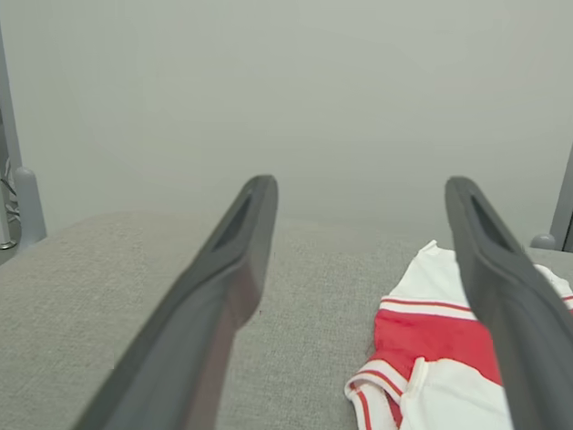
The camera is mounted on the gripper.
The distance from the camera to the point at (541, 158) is 66.4cm.
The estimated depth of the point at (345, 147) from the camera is 75.2cm.
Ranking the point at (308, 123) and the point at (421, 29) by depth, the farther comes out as the point at (308, 123).
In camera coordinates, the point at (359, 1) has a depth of 64.1cm.
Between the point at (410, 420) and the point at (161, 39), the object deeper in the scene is the point at (161, 39).
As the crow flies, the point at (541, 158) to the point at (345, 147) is 32.7cm.
